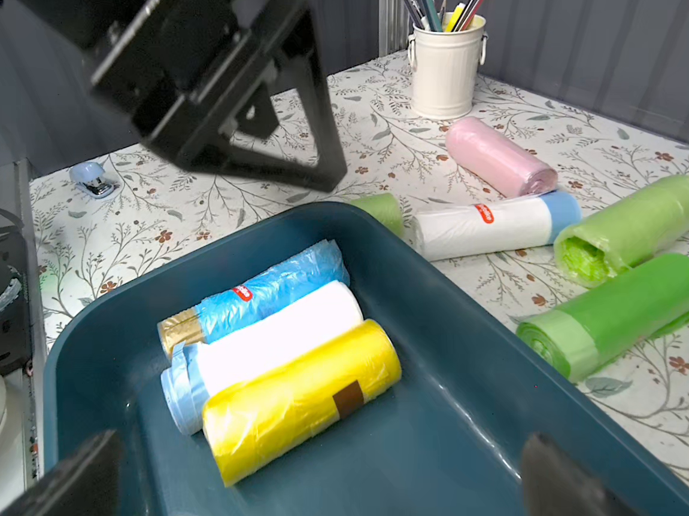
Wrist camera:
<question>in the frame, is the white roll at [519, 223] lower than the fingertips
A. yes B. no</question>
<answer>B</answer>
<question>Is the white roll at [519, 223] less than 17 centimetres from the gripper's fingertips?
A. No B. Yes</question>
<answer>A</answer>
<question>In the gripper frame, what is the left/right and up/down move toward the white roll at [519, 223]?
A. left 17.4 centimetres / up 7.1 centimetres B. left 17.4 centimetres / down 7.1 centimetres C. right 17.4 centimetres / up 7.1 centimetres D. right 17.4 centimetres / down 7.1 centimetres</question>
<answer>D</answer>
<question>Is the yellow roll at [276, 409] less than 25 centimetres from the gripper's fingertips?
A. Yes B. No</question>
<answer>A</answer>
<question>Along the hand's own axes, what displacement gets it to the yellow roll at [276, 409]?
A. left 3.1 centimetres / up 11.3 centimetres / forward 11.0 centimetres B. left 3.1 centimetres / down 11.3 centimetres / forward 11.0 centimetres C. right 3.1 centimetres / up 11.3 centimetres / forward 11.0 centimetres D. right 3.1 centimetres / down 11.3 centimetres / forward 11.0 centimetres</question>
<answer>B</answer>
